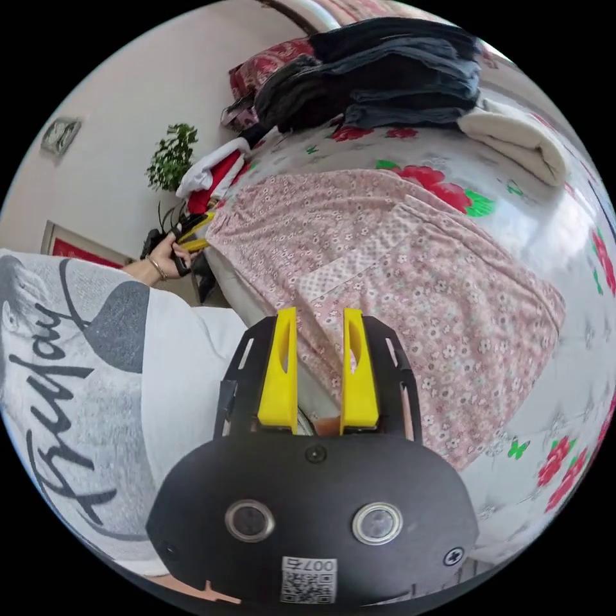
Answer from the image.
Query: Tell me the distance from the viewpoint to the pants located at <385, 256>. Answer in a sentence.
Result: The pants located at <385, 256> is at a depth of 0.236 m.
Query: I'd like the distance from the camera to point <411, 339>. Answer in a sentence.
Result: From where the picture was taken, point <411, 339> is about 0.189 m away.
Query: Which one is more in the foreground, point <350, 471> or point <376, 305>? Answer in a sentence.
Result: Of point <350, 471> and point <376, 305>, the lower depth value goes to point <350, 471>.
Query: So how far away from us is point <357, 402> in this picture? Answer in a sentence.
Result: The range from the camera to point <357, 402> is 0.064 m.
